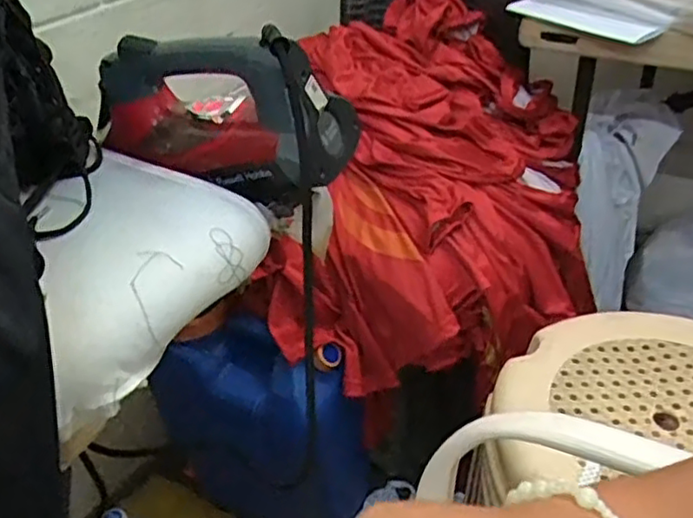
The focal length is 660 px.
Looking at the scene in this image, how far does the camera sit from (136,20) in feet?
3.074

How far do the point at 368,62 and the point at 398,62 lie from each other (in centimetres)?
5.3

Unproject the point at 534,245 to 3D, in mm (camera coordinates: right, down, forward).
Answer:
(261, -19, 919)

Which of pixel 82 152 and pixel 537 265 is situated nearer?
pixel 82 152

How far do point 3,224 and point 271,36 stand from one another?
251 mm

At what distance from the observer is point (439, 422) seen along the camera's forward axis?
1.077 m

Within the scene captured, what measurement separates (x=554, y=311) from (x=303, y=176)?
1.693 ft

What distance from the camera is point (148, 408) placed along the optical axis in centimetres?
107.3

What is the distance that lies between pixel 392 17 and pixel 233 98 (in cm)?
59.2

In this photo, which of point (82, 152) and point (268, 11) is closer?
point (82, 152)

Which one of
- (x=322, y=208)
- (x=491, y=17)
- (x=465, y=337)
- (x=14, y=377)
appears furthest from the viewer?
(x=491, y=17)

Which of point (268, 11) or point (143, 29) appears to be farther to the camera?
point (268, 11)

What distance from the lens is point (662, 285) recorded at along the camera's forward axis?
52.47 inches

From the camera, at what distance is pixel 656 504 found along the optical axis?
265mm

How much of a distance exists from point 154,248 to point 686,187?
1389 mm

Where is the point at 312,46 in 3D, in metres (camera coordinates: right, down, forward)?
(-0.056, -0.345, 1.064)

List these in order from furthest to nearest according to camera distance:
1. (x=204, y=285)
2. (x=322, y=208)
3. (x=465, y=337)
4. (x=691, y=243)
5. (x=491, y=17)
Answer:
(x=691, y=243) > (x=491, y=17) > (x=465, y=337) > (x=322, y=208) > (x=204, y=285)

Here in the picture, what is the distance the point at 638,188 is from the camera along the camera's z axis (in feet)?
3.892

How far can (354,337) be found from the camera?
91.6 cm

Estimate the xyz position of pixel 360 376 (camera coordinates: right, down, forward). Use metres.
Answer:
(0.020, 0.161, 0.907)

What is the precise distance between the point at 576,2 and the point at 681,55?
0.200 m

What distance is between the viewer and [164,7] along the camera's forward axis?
3.176ft

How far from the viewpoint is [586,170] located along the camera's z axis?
1.081m
